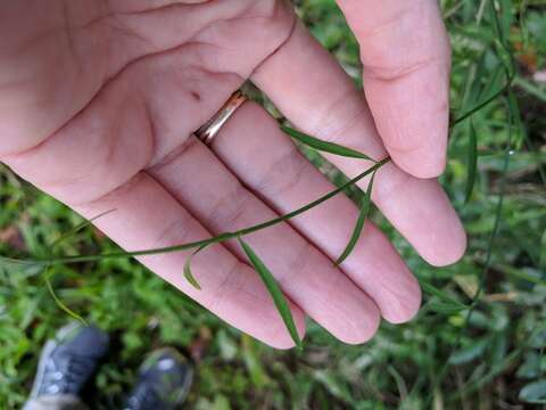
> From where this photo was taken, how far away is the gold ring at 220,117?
I'd say 34.3 cm.
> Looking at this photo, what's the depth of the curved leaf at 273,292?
Its depth is about 29.1 cm.
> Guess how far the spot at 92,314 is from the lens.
About 43.9 cm from the camera.
